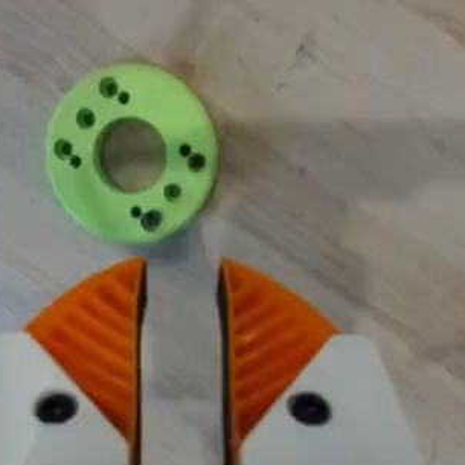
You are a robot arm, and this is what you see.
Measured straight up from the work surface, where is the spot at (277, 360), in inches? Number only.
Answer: 8.0
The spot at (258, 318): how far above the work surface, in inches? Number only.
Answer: 7.5
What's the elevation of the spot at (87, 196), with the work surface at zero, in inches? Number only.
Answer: 0.8
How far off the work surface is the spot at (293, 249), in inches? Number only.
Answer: 0.0
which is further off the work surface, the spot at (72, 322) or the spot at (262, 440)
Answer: spot at (262, 440)
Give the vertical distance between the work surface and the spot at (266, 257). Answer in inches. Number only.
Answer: 0.0
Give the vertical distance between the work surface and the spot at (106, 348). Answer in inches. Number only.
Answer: 8.0
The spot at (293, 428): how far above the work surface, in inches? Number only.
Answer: 8.8
